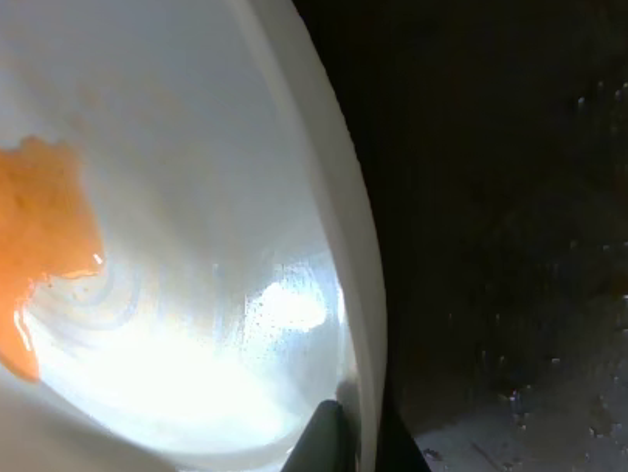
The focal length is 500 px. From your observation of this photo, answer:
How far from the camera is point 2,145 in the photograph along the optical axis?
121 mm

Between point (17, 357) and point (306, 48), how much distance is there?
0.475 feet

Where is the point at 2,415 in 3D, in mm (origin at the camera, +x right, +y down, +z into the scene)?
(-101, 58, 171)

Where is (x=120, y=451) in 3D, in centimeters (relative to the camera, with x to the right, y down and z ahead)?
(-5.9, 6.6, 15.8)

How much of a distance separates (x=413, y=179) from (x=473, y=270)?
16mm

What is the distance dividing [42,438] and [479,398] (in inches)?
5.82

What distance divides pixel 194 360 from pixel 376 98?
0.263 ft

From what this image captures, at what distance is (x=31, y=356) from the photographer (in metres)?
0.16

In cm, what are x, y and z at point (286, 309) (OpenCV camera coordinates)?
(-0.5, 1.4, 9.7)

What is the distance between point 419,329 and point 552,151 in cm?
3.7

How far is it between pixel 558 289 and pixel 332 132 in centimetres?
3.9

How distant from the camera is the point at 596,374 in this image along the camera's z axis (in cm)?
7.0

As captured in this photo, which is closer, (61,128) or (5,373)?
(61,128)

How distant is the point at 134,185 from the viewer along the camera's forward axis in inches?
4.12

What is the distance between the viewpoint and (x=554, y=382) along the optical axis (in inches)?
2.93

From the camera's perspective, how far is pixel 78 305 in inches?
5.40

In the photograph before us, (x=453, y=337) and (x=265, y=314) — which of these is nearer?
(x=453, y=337)

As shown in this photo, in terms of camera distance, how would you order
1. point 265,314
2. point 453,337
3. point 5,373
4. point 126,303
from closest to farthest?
point 453,337
point 265,314
point 126,303
point 5,373

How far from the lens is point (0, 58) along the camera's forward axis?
0.351ft

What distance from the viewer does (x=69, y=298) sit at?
138 millimetres

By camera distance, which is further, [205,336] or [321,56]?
[205,336]

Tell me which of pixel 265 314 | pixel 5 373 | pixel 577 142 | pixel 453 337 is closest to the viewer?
pixel 577 142

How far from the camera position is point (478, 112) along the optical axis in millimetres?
63
